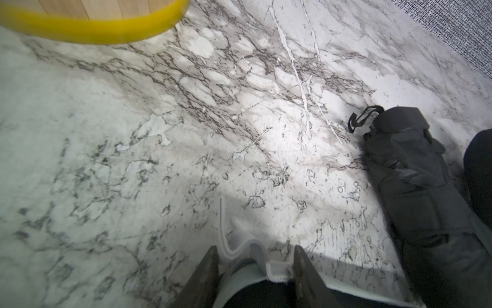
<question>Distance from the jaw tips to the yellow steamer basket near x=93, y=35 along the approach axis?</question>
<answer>64 mm</answer>
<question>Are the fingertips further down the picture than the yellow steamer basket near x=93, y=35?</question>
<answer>yep</answer>
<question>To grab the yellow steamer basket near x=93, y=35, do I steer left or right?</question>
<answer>left</answer>
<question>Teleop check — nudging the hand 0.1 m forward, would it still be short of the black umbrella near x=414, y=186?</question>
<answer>nope</answer>
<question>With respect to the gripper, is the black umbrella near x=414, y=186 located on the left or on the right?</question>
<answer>right</answer>
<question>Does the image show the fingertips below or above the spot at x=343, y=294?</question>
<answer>above</answer>
